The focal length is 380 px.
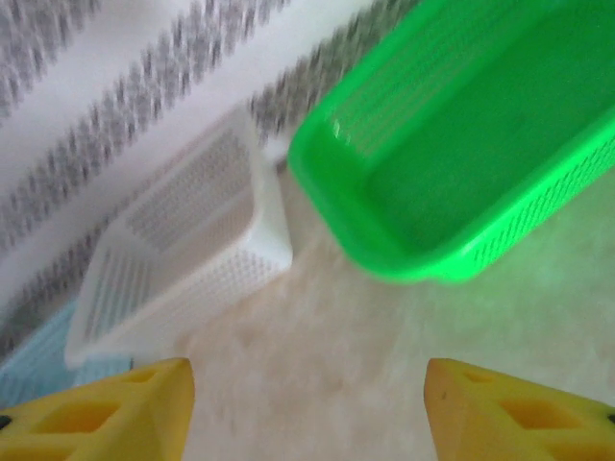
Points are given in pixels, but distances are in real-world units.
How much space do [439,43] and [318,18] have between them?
6.21 inches

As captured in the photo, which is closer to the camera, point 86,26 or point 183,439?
point 183,439

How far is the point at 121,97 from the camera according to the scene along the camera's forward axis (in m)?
0.521

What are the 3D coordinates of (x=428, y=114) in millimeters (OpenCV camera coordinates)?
(139, -139, 437)

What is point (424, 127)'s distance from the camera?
17.14 inches

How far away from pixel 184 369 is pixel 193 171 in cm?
54.3

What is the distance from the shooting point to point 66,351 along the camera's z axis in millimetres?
481

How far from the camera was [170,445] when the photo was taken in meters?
0.080

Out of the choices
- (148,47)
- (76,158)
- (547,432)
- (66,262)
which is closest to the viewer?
(547,432)

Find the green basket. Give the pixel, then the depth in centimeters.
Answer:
(461, 144), 38.9 centimeters

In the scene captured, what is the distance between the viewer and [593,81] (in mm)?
332

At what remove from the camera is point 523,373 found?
25.9 centimetres

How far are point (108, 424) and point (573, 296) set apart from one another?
0.982 feet

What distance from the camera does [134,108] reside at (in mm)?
534

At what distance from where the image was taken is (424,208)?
377 millimetres

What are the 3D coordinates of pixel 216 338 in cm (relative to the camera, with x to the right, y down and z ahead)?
(-11.6, 13.2, 48.0)

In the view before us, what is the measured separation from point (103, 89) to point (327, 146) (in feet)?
1.075

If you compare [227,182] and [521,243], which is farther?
[227,182]
